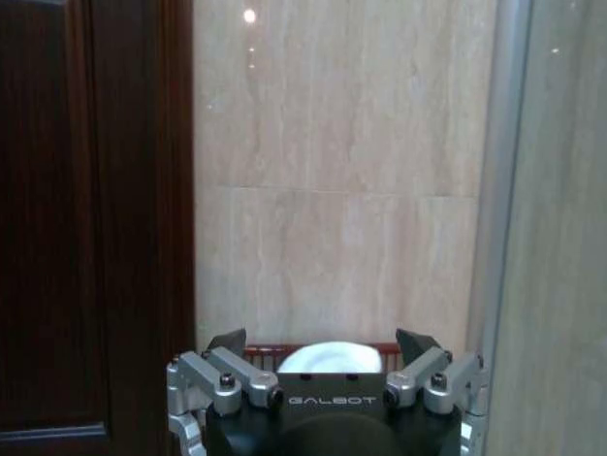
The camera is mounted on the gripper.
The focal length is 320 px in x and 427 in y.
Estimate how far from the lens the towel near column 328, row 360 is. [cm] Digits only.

47.9

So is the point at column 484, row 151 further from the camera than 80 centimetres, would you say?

no

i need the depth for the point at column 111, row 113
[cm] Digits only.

54.6

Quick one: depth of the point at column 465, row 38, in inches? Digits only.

20.6

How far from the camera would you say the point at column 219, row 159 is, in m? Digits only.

0.487

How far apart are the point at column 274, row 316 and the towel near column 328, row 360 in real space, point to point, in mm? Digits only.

105

